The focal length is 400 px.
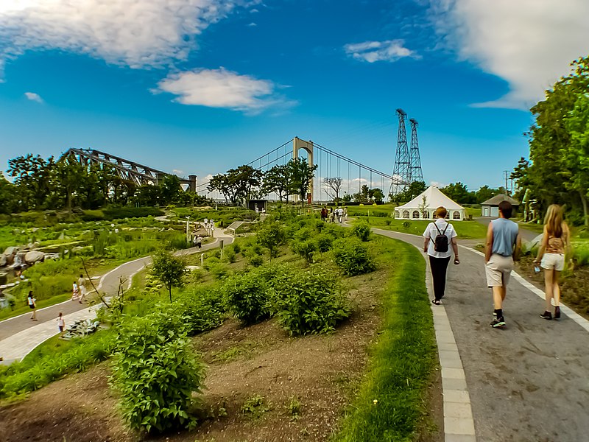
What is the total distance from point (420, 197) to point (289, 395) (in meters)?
46.6

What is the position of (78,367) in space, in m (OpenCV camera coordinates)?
(-4.90, 3.33, 9.02)

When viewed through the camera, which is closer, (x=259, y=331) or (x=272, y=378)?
(x=272, y=378)

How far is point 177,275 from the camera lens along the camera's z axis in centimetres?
1596

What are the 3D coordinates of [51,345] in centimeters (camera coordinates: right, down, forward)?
(-829, 426, 1359)

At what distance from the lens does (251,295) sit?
821 centimetres

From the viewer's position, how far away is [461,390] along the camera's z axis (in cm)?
398

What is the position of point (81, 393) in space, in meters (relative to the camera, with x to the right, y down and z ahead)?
(-3.47, 2.81, 6.47)

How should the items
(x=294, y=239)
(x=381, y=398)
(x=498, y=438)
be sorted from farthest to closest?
(x=294, y=239) → (x=381, y=398) → (x=498, y=438)

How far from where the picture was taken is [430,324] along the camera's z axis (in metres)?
5.95

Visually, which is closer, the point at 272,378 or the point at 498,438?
the point at 498,438

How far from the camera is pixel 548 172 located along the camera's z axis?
3020 cm

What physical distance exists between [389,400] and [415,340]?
5.30 feet

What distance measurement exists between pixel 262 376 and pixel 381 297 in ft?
11.6

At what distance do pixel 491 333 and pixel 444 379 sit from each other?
1.73 metres

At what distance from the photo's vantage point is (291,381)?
4.66m

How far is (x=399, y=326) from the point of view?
5.76 metres

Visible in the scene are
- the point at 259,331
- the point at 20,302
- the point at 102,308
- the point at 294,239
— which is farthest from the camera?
the point at 20,302

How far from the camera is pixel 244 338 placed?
7.29m

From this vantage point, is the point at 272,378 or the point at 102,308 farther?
the point at 102,308

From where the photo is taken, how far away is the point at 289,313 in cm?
634

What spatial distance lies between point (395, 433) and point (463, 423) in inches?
24.8

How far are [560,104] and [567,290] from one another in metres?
27.3
